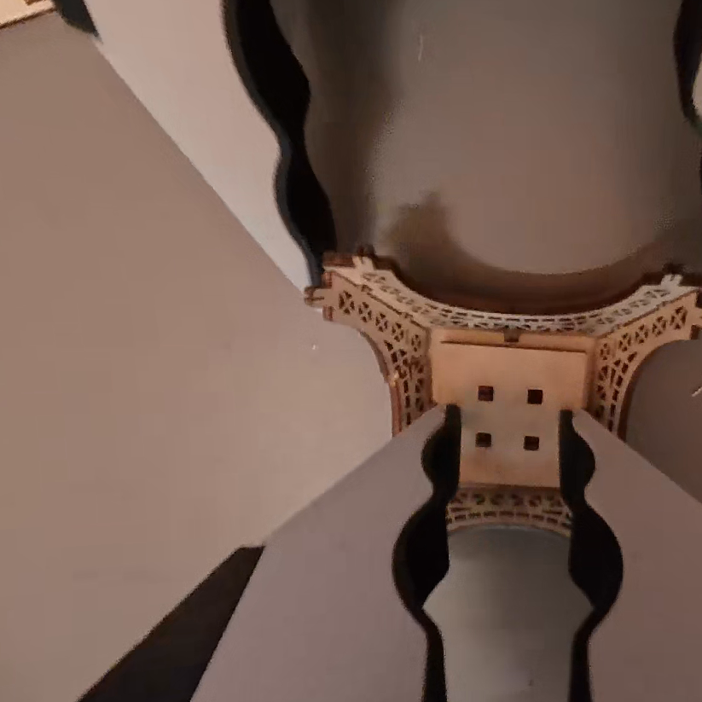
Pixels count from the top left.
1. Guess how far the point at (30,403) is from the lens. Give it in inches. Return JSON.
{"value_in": 7.5}
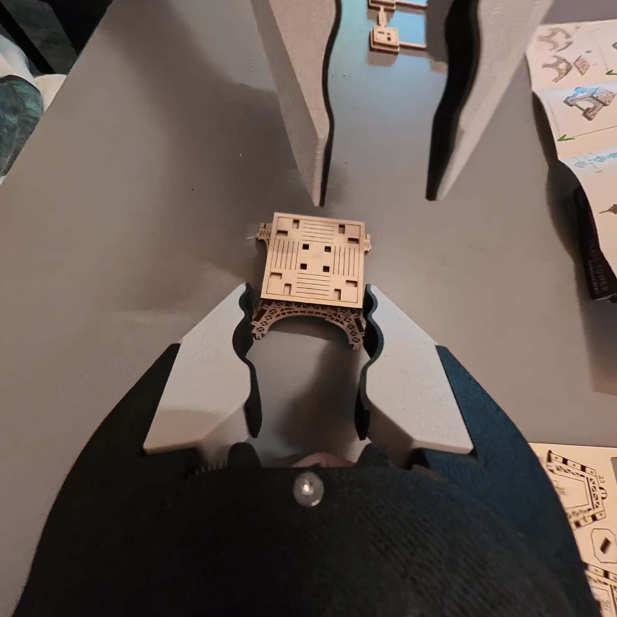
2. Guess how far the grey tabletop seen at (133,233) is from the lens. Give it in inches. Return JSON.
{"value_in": 6.2}
